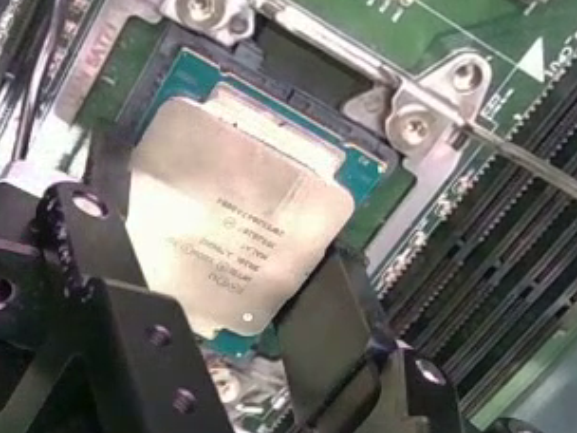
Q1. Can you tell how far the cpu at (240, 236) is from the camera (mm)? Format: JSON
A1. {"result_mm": 149}

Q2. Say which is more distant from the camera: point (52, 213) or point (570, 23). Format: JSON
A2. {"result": "point (570, 23)"}

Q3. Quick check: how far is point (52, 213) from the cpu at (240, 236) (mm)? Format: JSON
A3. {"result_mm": 48}

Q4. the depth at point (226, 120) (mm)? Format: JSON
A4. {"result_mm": 138}

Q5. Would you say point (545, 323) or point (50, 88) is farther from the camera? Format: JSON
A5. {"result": "point (545, 323)"}

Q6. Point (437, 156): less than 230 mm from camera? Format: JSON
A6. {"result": true}

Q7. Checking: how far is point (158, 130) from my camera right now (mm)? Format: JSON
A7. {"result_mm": 136}

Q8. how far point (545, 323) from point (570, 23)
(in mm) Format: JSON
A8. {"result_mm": 66}

